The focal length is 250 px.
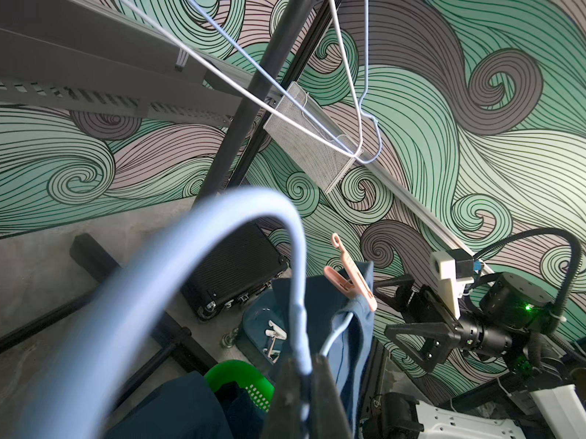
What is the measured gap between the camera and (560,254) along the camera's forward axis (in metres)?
0.58

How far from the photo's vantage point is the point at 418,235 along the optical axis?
0.71 metres

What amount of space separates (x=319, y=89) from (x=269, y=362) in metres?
0.70

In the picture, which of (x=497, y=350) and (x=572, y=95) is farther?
(x=572, y=95)

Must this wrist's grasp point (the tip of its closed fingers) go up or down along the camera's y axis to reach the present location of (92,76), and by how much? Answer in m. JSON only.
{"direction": "up", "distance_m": 0.192}

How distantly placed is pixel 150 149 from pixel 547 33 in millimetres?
903

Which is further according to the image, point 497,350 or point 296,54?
point 296,54

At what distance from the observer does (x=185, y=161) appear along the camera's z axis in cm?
70.8

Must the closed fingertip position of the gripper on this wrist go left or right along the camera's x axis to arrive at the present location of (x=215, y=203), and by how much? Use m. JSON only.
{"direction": "left", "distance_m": 0.019}

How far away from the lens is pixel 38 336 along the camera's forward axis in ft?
1.28

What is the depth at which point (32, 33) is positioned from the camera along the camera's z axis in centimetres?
30.3

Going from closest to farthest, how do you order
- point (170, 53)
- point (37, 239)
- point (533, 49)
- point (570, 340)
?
point (170, 53) < point (37, 239) < point (533, 49) < point (570, 340)

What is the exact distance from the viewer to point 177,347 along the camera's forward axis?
46.2 centimetres

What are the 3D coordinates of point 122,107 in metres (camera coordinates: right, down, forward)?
(-0.211, -0.130, 0.314)

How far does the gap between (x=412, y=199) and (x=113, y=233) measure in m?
0.75

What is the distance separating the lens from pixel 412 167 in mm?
682

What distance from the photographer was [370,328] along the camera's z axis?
0.446 feet

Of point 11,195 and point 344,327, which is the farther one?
point 11,195

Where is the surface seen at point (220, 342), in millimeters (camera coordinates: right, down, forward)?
(-156, 251, 537)

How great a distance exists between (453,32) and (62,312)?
0.96 m

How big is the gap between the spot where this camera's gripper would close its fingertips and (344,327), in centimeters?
3.3

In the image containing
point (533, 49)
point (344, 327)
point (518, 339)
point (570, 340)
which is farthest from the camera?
point (570, 340)

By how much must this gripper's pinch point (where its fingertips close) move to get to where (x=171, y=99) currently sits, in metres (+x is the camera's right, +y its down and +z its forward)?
(-0.173, -0.210, 0.261)

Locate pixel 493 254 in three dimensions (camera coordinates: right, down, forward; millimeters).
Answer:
(536, 88, 635)

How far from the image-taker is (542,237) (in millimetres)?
585

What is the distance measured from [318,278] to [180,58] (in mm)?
486

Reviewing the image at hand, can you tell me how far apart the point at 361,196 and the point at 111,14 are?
653mm
